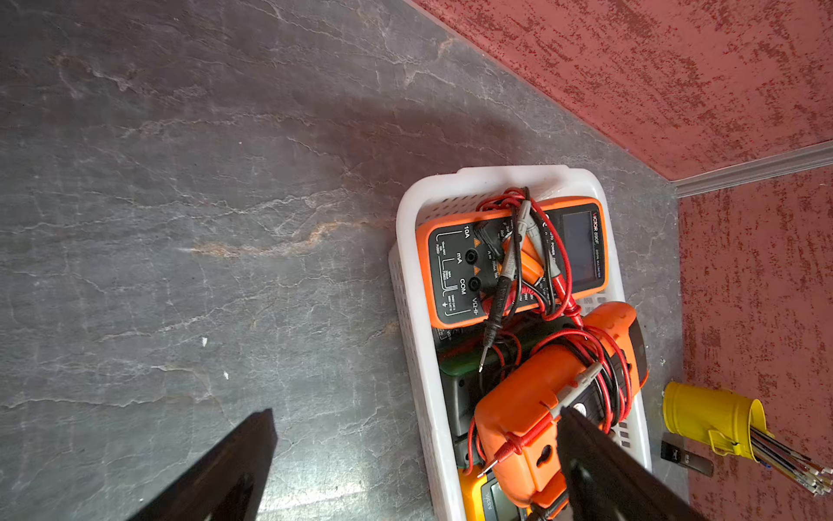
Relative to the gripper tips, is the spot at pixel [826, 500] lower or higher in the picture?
In the picture, the spot at pixel [826, 500] appears lower than the gripper tips.
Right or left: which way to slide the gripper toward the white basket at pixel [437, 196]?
Right, no doubt.
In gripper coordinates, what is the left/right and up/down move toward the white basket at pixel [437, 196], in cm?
You'd move 1.8 centimeters to the right and 3.0 centimeters up.
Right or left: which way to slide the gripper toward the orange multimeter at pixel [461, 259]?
Right, no doubt.
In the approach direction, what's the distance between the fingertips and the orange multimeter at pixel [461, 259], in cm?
The orange multimeter at pixel [461, 259]: 12.4 centimeters.
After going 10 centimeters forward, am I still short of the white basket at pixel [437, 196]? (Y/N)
Y.
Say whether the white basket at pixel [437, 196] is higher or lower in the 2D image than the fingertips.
The white basket at pixel [437, 196] is higher in the 2D image.
